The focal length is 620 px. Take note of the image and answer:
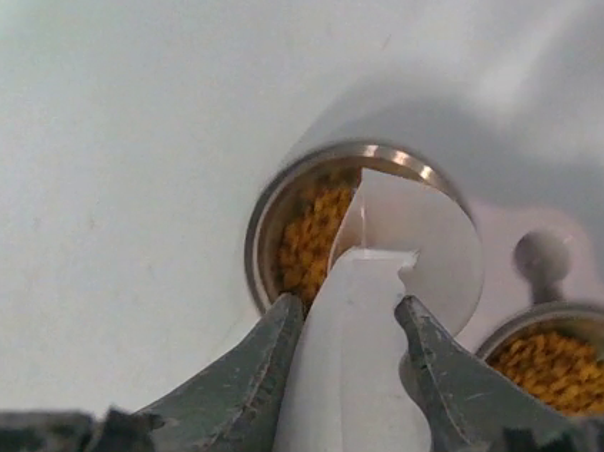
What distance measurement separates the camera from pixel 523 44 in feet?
1.349

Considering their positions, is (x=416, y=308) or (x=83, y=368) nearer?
(x=416, y=308)

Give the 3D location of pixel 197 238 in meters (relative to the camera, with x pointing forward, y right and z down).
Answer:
(0.416, -0.068, 0.009)

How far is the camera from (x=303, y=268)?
379mm

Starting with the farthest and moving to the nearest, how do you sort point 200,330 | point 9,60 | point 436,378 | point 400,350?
point 9,60 → point 200,330 → point 400,350 → point 436,378

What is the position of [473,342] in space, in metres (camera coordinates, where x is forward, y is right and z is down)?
(0.336, 0.096, 0.065)

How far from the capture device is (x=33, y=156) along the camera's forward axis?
0.436m

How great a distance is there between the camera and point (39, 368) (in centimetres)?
41.4

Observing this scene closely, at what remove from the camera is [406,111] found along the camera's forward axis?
0.413 metres

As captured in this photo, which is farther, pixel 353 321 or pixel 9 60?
pixel 9 60

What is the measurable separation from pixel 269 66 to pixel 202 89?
4.9cm

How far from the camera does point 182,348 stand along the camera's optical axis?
0.406 meters

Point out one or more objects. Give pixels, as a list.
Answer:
- clear plastic scoop [359,375]

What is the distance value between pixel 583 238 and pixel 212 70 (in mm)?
266

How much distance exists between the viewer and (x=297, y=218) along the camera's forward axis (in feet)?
1.262

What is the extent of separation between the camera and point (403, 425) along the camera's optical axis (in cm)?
9.6

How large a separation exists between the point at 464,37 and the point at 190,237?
9.08 inches
